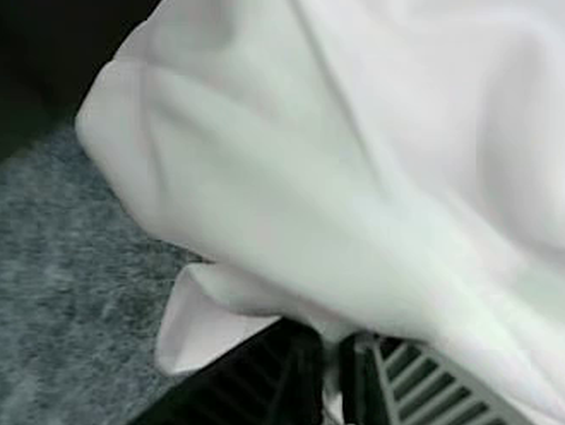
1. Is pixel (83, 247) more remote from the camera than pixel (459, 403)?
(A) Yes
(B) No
A
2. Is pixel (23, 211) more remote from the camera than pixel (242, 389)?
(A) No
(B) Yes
B
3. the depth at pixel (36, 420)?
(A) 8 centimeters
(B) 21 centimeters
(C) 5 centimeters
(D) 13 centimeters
B
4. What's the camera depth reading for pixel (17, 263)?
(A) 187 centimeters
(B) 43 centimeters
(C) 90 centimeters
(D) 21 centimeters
D
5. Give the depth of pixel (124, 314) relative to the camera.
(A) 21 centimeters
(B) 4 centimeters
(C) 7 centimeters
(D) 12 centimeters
A
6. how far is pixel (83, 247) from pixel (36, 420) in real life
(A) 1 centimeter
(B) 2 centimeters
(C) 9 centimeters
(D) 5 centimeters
D
